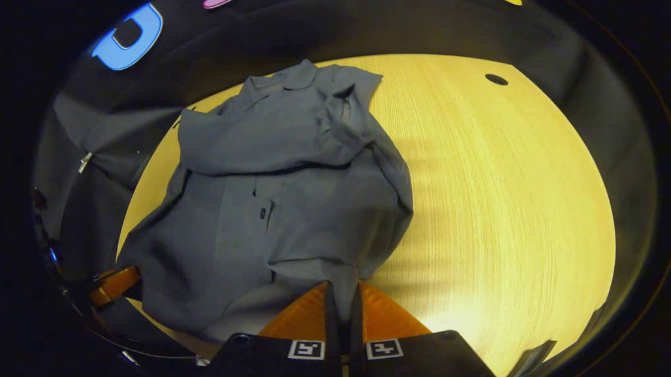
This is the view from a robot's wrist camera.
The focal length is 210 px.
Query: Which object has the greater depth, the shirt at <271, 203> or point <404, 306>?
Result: The shirt at <271, 203> is farther.
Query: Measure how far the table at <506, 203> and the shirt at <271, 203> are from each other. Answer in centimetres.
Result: approx 28.9 cm
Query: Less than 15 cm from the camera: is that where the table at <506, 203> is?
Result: No.
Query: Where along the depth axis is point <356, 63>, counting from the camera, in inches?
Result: 17.7 in, roughly.
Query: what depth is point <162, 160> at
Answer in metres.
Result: Around 0.468 m.
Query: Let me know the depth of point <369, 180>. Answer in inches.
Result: Approximately 9.4 in.
